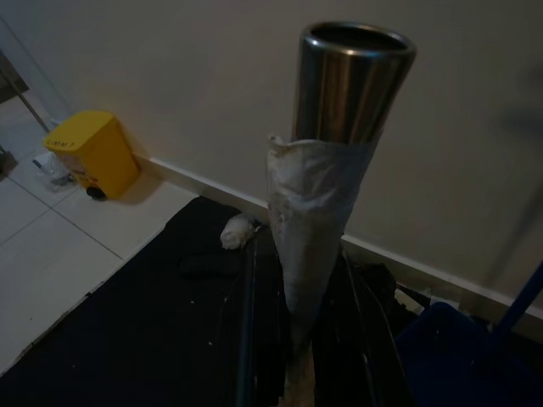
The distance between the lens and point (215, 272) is 34.6 inches.
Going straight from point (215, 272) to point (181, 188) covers 16.2 inches.
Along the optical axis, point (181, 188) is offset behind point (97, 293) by 10.1 inches.
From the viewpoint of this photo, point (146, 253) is 39.1 inches away.
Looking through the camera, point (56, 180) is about 52.1 inches away.
